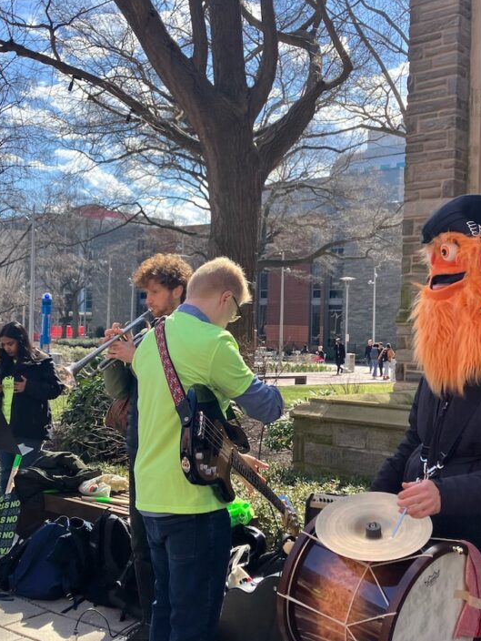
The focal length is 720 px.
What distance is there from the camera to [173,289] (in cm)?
392

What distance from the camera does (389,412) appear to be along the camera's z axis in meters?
7.01

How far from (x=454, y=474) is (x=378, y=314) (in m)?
58.4

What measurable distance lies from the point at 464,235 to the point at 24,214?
14334 mm

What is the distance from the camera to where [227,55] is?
8.95m

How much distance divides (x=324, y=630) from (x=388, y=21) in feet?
53.1

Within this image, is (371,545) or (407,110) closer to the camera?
(371,545)

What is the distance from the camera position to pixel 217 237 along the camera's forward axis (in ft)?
29.2

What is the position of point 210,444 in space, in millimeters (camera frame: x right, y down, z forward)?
(-109, 451, 2638)

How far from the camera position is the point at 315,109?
10448 millimetres

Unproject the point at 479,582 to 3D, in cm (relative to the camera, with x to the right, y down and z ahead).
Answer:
(73, 80, 224)

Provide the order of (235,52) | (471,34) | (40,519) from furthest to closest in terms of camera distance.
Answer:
1. (235,52)
2. (471,34)
3. (40,519)

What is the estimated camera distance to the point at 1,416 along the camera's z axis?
376cm

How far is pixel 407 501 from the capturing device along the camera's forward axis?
2147mm

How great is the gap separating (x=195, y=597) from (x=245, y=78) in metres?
7.56

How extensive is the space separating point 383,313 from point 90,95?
48.7m

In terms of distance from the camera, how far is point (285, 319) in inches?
2776

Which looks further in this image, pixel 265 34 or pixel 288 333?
pixel 288 333

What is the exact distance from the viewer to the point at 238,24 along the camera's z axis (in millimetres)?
9052

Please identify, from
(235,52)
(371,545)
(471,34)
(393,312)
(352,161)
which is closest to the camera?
(371,545)

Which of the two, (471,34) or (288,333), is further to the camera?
(288,333)

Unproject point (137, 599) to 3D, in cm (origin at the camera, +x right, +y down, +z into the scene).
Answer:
(-63, 170, 442)

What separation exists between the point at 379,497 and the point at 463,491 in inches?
12.0
